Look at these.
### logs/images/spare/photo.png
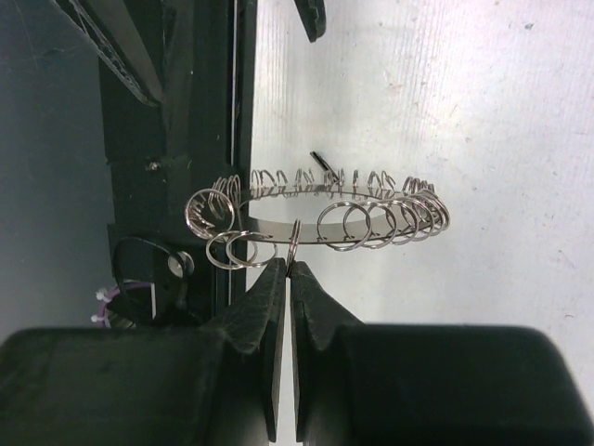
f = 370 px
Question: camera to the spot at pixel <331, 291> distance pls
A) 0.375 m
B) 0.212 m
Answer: A)

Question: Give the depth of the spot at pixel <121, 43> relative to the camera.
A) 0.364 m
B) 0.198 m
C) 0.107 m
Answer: C)

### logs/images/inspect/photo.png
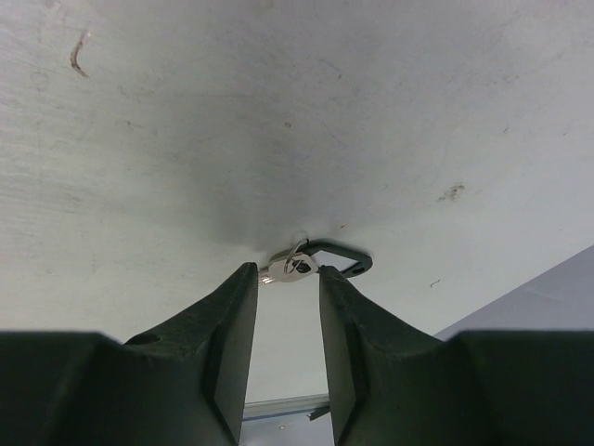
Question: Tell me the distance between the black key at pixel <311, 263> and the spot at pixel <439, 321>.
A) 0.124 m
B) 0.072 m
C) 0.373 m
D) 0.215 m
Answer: D)

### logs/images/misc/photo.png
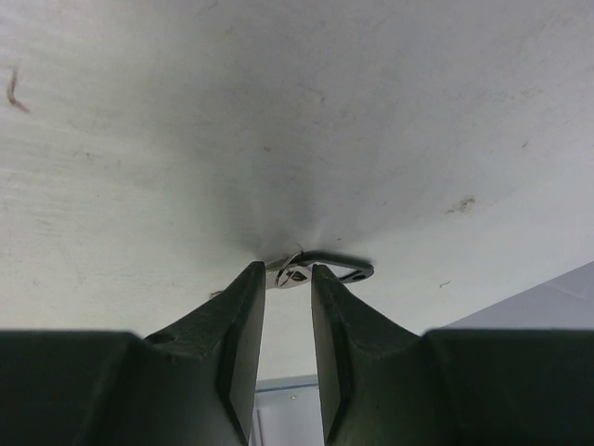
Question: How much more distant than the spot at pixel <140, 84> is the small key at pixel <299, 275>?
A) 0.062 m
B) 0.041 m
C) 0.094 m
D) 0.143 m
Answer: C)

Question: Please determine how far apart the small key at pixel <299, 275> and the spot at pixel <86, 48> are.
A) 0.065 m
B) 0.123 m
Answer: B)

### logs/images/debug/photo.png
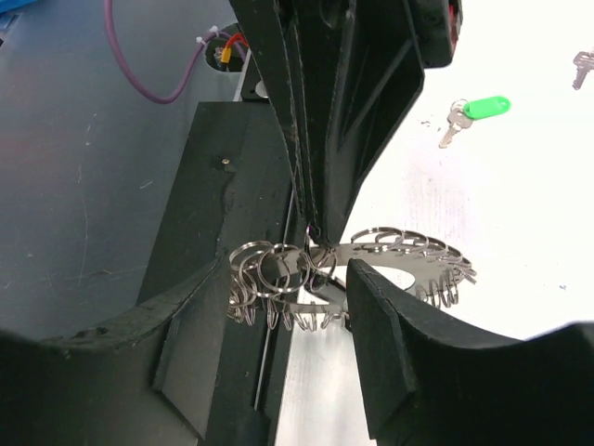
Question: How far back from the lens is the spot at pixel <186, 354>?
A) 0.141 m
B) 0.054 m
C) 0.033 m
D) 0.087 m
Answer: D)

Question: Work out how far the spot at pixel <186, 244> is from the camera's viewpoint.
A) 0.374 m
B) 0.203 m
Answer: A)

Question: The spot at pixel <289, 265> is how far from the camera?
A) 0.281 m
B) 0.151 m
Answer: B)

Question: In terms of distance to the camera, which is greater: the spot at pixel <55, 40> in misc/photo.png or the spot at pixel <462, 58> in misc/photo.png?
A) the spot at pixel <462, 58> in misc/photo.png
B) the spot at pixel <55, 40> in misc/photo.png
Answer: A)

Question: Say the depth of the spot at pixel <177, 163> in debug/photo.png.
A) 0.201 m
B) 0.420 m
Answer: B)

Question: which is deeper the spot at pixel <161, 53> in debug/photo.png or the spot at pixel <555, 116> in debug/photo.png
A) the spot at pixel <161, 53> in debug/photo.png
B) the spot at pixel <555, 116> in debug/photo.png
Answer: A)

